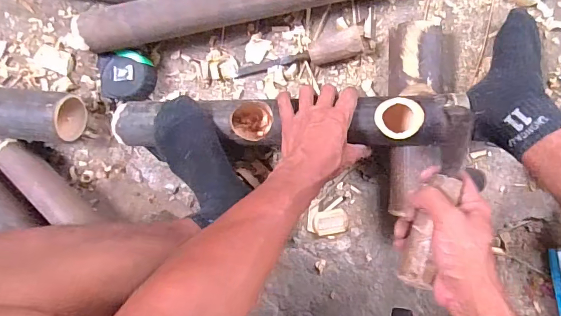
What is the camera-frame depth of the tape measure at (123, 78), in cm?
62.1
